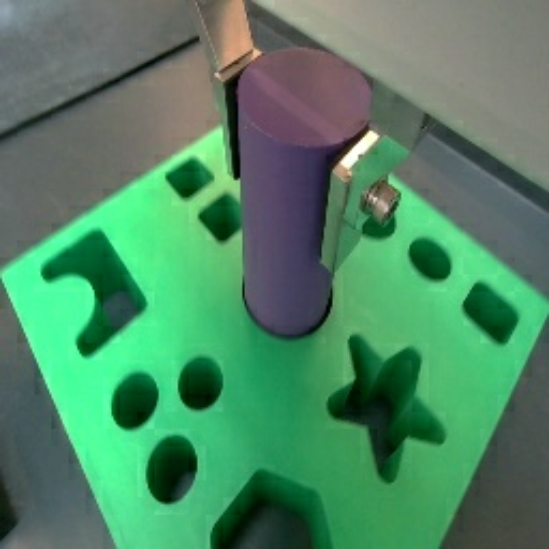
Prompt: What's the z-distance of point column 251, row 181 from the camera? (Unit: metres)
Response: About 0.124 metres from the camera.

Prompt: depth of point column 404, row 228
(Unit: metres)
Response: 0.219 metres from the camera.

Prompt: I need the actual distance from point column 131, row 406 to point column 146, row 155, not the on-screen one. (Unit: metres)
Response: It's about 0.208 metres.

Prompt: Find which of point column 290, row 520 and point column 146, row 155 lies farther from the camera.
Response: Point column 146, row 155.

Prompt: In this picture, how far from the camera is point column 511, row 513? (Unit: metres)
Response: Close to 0.185 metres.

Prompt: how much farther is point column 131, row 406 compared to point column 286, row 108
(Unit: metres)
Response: Roughly 0.061 metres farther from the camera.

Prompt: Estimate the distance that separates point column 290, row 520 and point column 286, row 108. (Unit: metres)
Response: Just about 0.157 metres.

